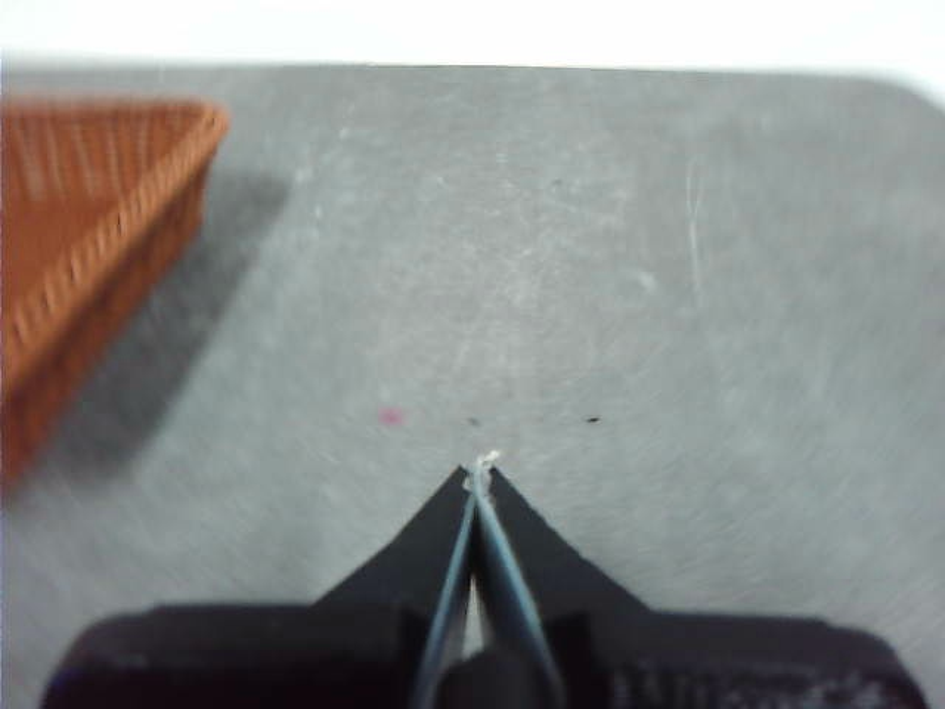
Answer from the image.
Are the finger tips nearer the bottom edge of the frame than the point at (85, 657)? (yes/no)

No

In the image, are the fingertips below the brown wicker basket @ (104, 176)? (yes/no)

Yes

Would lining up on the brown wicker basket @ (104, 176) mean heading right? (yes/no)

No

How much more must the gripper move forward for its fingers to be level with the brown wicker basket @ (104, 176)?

321 mm

